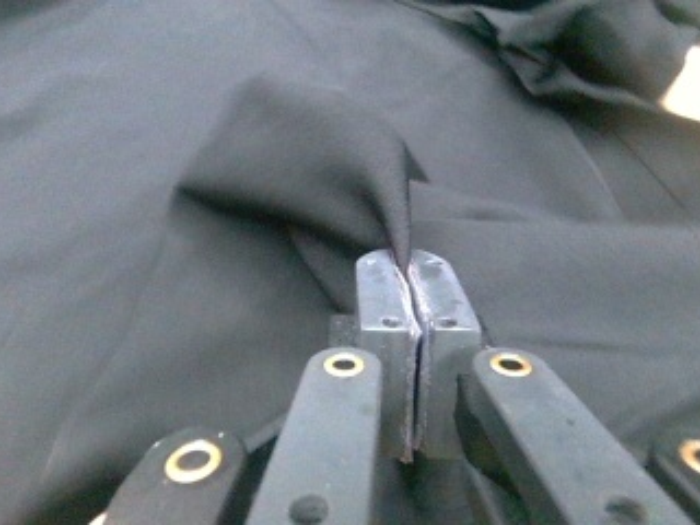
Okay, how far behind the surface at 318,333 does the surface at 84,75 sit? Give it in centimetres. Approx. 5.6 cm
How much distance separates the camera from the surface at 184,504? Give it in centimetres. Approx. 5.1 cm
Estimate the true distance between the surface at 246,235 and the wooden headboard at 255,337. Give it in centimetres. No wooden headboard in this image
